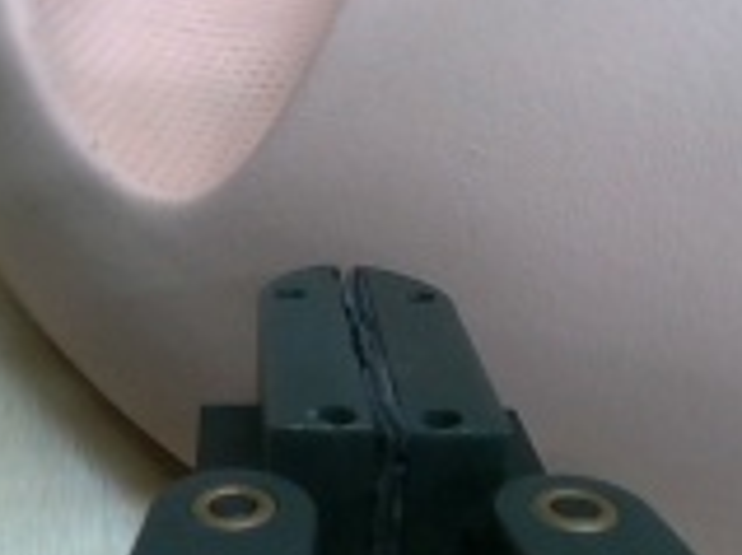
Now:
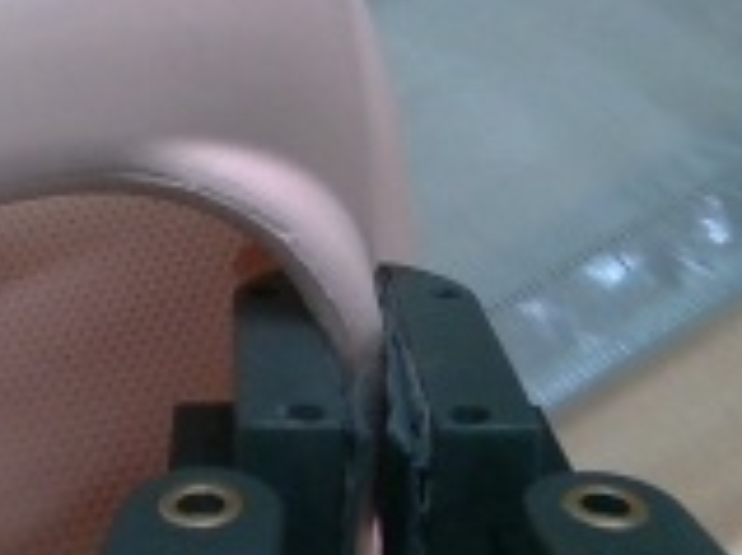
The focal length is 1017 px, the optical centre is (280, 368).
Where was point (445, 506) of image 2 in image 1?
on the gripper
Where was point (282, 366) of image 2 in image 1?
on the gripper
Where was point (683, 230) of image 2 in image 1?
out of view
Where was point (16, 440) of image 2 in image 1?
out of view
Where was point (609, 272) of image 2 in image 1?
out of view
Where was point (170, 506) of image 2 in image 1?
on the gripper
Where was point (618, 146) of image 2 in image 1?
out of view
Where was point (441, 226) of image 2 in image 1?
out of view
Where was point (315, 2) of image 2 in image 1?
out of view
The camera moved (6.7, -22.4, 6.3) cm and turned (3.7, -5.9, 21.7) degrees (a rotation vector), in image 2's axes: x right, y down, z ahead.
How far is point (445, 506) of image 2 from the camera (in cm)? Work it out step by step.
In image 1: it moves with the camera, so can't triangulate
Depth by eye ≈ 8.3 cm
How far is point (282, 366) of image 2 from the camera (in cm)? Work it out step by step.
In image 1: it moves with the camera, so can't triangulate
Depth by eye ≈ 9.3 cm
